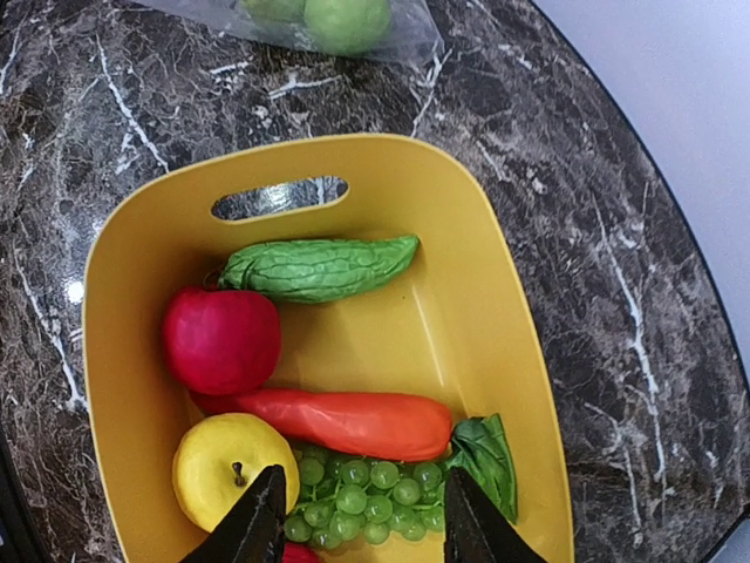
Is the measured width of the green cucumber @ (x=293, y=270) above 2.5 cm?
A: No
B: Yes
B
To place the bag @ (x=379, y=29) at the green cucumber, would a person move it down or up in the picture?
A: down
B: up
A
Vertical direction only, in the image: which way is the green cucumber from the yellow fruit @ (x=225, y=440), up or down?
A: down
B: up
B
